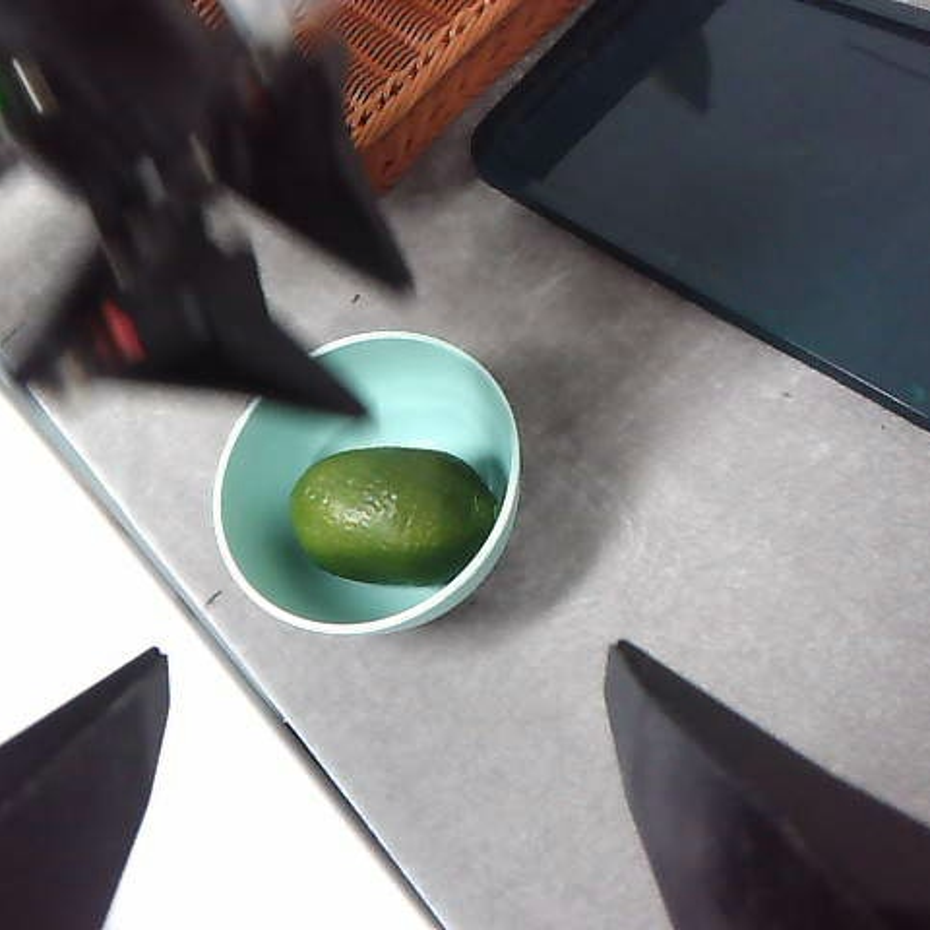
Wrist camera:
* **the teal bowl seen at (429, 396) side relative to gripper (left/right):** Right.
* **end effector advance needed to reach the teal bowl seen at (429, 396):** 24.0 centimeters.
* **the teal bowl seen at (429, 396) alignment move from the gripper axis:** 1.7 centimeters right, 3.2 centimeters down.
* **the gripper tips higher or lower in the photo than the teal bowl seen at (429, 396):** Lower.
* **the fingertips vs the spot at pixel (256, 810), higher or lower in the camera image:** Higher.
